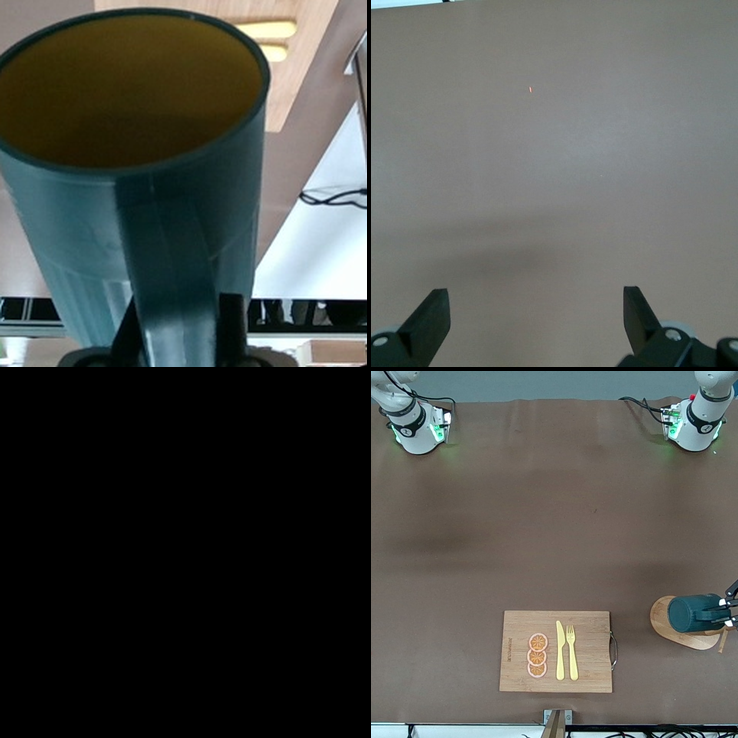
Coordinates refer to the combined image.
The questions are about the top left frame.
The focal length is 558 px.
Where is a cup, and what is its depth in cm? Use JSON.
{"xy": [134, 204], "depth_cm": 13.6}
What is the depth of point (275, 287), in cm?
156.8
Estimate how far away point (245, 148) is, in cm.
14.9
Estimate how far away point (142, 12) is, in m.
0.191
